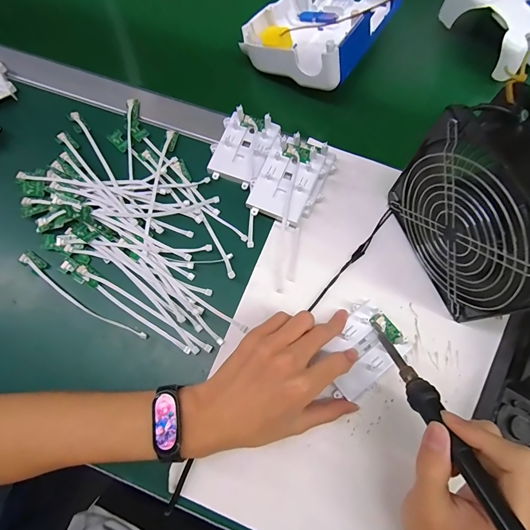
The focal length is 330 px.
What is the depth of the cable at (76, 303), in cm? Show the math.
Edges: (22, 253), (142, 339)
Physical size ~ 15.0 cm
Size in the image = sqrt((142 - 22)**2 + (339 - 253)**2) = 148 px
Distance from the camera = focal length * physical size / size in the image = 330 * 15.0 / 148 = 33.4 cm
